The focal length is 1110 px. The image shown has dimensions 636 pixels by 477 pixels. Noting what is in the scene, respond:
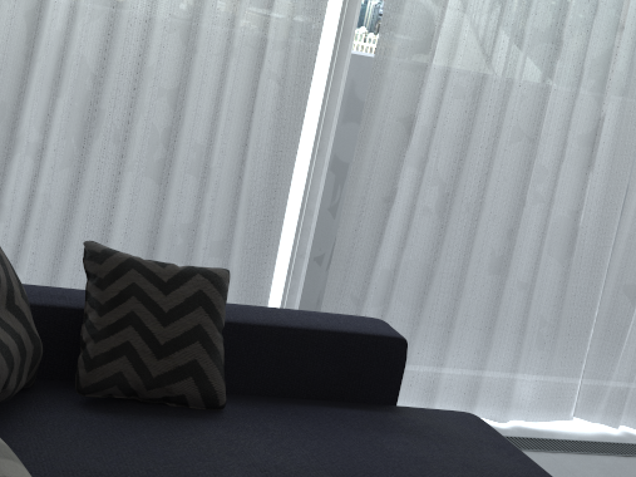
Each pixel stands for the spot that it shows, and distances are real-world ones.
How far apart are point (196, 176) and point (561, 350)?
1589 mm

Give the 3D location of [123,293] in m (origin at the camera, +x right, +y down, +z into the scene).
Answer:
(-0.50, 0.14, 2.84)

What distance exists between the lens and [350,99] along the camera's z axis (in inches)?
155

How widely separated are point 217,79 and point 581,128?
138 cm

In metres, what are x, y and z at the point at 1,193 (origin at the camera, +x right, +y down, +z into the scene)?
(-0.97, -0.13, 3.33)

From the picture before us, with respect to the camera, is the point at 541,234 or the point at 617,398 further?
the point at 617,398

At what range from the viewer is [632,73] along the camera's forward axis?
4.09m

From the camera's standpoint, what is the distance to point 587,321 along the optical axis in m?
4.30

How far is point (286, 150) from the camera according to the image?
3.70 metres

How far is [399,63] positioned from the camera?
3.76m

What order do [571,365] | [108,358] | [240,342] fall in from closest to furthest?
[108,358], [240,342], [571,365]

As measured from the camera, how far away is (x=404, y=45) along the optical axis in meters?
3.74

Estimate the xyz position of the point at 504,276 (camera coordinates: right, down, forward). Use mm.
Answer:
(657, 129, 4062)

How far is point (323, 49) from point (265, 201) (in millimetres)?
557

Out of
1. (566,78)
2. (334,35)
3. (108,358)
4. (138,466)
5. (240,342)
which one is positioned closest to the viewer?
(138,466)

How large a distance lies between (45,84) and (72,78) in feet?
0.30

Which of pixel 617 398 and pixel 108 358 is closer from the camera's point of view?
pixel 108 358

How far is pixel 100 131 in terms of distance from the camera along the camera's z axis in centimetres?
345

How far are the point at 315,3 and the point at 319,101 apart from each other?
14.5 inches

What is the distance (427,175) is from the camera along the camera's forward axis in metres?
3.92

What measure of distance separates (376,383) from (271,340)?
1.20 ft

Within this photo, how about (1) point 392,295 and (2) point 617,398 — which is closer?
(1) point 392,295

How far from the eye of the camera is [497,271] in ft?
13.3
